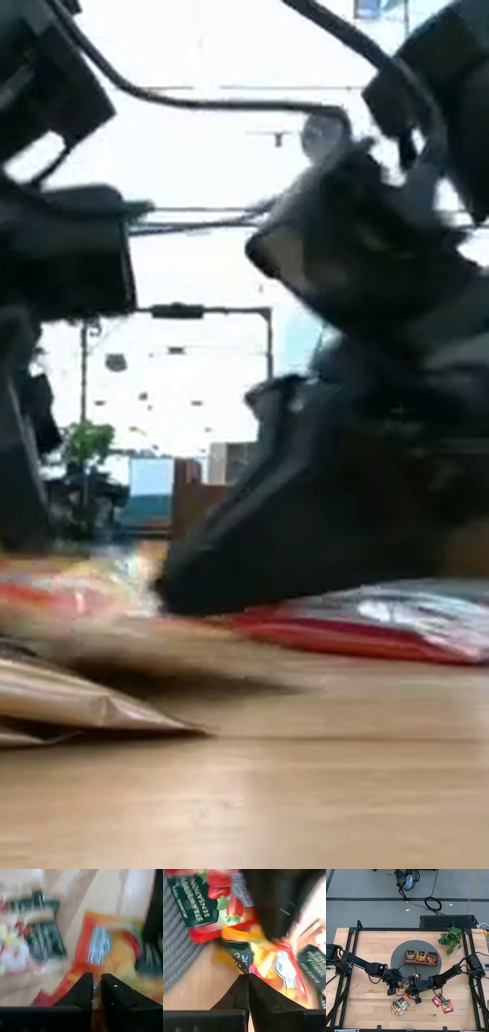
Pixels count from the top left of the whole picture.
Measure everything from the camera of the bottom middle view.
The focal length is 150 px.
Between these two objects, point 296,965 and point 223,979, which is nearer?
point 223,979

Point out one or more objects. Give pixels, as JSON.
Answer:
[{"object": "orange sachet", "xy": [278, 966]}]

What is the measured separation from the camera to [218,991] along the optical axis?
0.115 meters

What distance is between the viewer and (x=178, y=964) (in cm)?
10.4

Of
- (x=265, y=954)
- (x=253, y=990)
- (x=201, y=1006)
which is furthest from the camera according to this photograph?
(x=265, y=954)

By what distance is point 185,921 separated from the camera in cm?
10.4

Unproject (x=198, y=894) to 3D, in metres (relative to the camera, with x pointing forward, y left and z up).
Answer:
(0.110, 0.035, 0.043)

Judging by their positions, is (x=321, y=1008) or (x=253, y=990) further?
(x=321, y=1008)

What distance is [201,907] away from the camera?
110mm

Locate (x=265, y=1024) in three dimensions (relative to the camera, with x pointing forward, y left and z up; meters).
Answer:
(0.066, -0.009, -0.033)

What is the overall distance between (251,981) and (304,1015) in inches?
2.14

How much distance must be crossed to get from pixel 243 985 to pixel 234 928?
2.17 inches

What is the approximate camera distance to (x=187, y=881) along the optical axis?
108 mm

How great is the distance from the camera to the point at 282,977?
132 mm

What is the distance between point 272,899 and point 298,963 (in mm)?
69

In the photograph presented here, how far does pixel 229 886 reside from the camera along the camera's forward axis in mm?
120

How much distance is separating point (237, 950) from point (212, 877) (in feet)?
0.199

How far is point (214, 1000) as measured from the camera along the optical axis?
0.112 m
